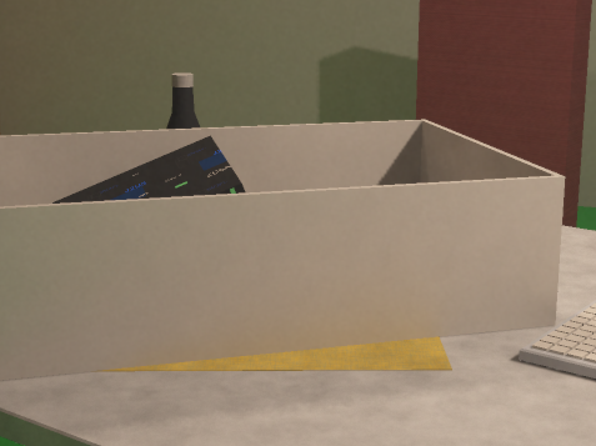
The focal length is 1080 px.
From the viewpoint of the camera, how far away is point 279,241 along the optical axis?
1.097 meters

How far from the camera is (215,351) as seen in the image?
110.7 centimetres

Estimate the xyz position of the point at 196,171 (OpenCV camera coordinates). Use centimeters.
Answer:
(-12.2, -6.2, 131.4)

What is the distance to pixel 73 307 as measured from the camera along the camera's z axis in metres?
1.056

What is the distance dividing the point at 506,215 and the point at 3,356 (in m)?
0.537

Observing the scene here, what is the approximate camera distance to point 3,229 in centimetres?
101.9

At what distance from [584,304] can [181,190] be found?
19.53 inches

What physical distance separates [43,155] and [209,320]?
1.404 ft

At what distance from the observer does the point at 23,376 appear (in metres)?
1.059

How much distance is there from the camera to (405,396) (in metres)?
1.021

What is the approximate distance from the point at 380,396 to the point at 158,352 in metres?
0.231

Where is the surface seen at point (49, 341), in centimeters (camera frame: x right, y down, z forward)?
(-24.1, 11.5, 105.8)

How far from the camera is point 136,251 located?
1059 millimetres

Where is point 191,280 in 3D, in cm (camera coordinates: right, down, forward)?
(-10.6, 5.7, 108.2)

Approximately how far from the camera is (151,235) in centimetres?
105.9

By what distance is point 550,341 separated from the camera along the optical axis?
111.5 centimetres

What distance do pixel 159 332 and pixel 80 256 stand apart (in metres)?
0.112
